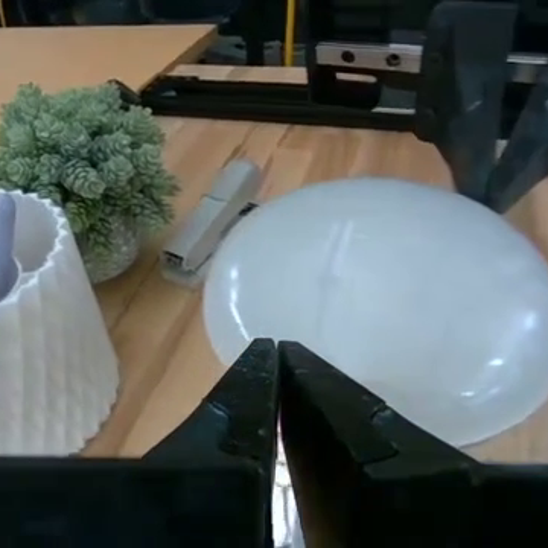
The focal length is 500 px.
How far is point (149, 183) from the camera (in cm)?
33.8
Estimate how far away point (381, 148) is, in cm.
50.9
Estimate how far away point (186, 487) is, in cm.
3.4
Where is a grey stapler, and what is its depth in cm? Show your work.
Position in the image: (226, 204)
Edge pixels: (170, 280), (255, 162)
Size in the image = √((255 - 170)² + (280 - 162)²) = 145 px
Real size ≈ 12.0 cm
Depth = focal length × real size / size in the image = 500 × 12.0 / 145 = 41.4 cm
